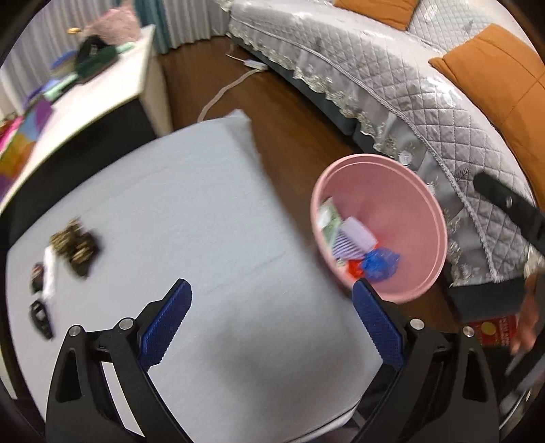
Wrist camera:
- Am I right that the spot at pixel 214,361 is closer to the camera than the spot at pixel 309,152, or not?
- Yep
- Calculate the distance from the spot at pixel 318,299 to the spot at pixel 214,361.
- Roughly 12.7 cm
- camera distance: the spot at pixel 195,259 less than the spot at pixel 369,326?
- Nope
